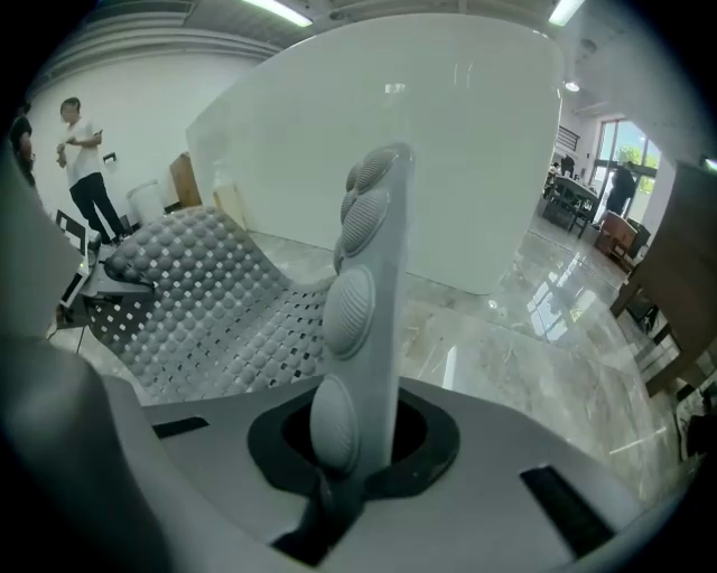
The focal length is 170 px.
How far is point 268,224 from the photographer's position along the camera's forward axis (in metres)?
0.54

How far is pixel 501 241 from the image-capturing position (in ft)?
0.89

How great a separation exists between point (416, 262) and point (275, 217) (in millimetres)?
461

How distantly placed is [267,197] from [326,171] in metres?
0.25

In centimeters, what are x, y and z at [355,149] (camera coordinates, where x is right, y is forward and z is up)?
(-1.0, 28.5, 27.8)

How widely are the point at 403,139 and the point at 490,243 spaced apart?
0.835ft

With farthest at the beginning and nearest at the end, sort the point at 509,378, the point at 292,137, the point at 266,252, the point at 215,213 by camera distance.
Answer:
the point at 266,252, the point at 292,137, the point at 215,213, the point at 509,378

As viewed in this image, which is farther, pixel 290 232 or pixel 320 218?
pixel 290 232

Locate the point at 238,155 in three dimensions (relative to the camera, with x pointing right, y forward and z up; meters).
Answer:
(-0.402, 0.399, 0.438)

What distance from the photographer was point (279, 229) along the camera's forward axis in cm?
52.9

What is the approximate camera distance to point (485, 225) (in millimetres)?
268

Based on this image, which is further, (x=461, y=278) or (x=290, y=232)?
(x=290, y=232)

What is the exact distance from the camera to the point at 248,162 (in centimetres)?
40.6

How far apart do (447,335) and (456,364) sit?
0.06m

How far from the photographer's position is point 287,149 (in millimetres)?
336

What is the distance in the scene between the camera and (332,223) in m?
0.42

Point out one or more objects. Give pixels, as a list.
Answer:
- mat (224, 302)

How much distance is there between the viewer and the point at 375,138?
25.7 cm
